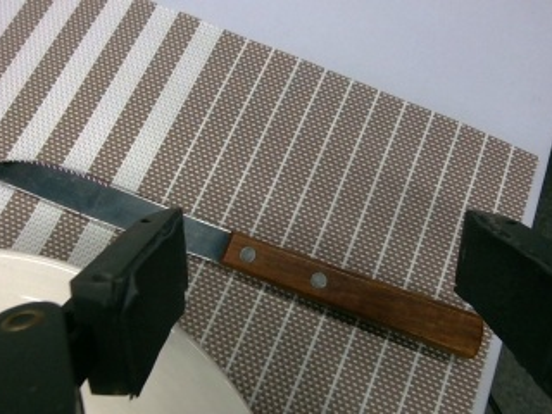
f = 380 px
Q: In three-dimensional space, how far apart are the knife at (252, 259) and the spot at (69, 356)?
A: 8.5 centimeters
Q: What is the Euclidean distance between the spot at (451, 266) and the spot at (52, 226)?
A: 15.9 centimeters
Q: Tell me how far it is between the spot at (68, 33) and the spot at (42, 78).
A: 2.5 centimeters
Q: How far is the spot at (68, 33) from me, looking through this camera?
A: 17.3 centimeters
Q: camera to the knife at (252, 259) distance pls
A: 13.7 centimeters
Q: Find the distance between the spot at (451, 266) and the camera.
A: 14.7 centimeters
Q: Say the depth of the spot at (69, 356).
A: 5.4 centimeters
